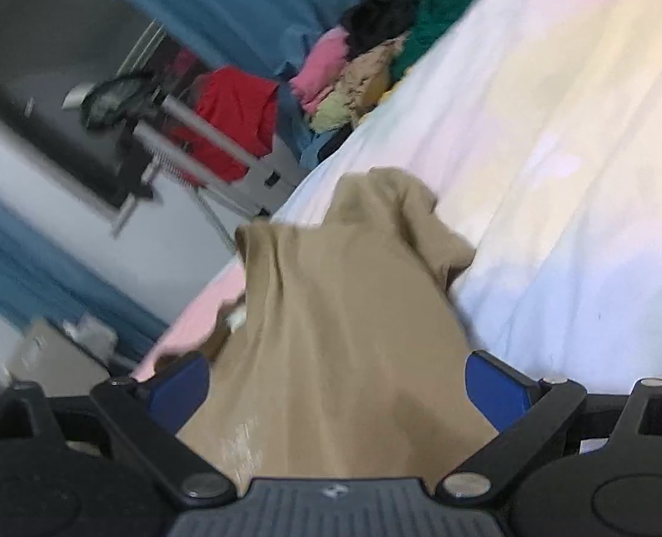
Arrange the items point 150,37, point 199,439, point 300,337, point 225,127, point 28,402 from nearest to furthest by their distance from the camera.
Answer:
point 28,402
point 300,337
point 199,439
point 225,127
point 150,37

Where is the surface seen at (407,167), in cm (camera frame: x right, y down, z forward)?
(7.0, -9.2, 39.8)

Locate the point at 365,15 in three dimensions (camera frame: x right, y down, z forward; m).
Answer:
(0.096, -0.721, 1.128)

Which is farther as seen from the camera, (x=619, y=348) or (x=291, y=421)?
(x=291, y=421)

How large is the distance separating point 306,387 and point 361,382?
0.055 m

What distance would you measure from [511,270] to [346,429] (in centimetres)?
13.1

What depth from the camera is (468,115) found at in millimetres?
361

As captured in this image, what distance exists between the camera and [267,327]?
397 millimetres

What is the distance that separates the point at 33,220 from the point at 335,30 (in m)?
1.487

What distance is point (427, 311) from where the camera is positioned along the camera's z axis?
24.0 centimetres

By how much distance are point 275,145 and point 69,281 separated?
1.138m

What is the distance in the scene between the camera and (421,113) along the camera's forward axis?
0.430m

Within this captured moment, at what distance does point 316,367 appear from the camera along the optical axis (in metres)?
0.297

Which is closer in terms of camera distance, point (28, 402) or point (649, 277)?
point (28, 402)

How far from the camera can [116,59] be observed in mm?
1498

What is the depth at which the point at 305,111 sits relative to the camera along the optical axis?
1.351 meters

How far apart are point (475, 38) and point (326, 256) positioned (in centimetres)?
29.4

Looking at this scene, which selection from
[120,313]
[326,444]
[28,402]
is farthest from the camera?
[120,313]

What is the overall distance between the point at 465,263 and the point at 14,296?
2.104 metres

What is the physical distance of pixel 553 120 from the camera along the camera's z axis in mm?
272

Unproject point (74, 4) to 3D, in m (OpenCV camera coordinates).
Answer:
(-1.040, -1.048, 1.346)

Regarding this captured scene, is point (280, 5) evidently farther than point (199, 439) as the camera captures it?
Yes

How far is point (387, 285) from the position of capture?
0.906ft
